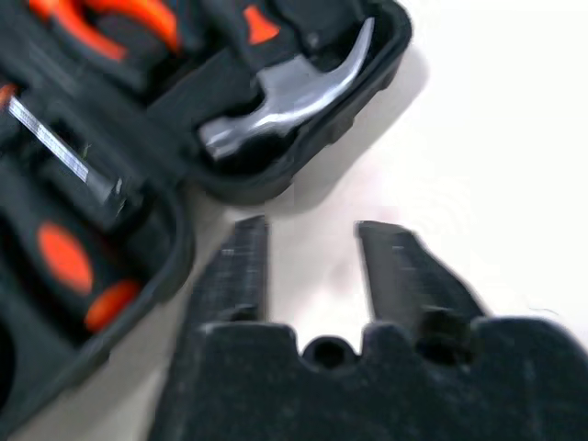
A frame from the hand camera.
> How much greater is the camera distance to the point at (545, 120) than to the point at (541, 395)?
Roughly 5.3 in.
